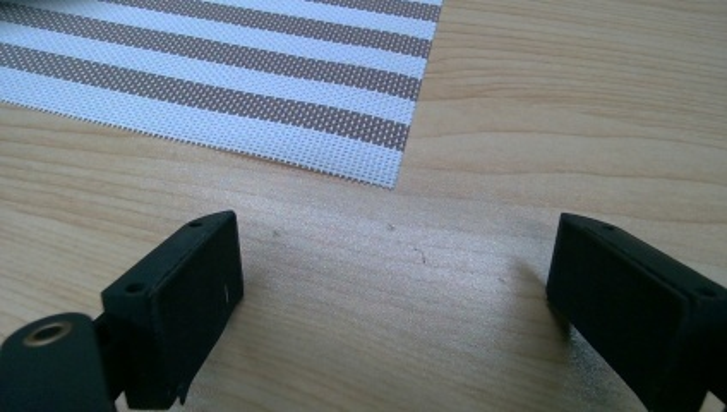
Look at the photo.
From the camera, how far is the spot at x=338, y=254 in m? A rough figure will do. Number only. 0.11
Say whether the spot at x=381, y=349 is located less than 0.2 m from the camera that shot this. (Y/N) Y.
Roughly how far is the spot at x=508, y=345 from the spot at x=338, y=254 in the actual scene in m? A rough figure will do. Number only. 0.05
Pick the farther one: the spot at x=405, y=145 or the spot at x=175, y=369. spot at x=405, y=145
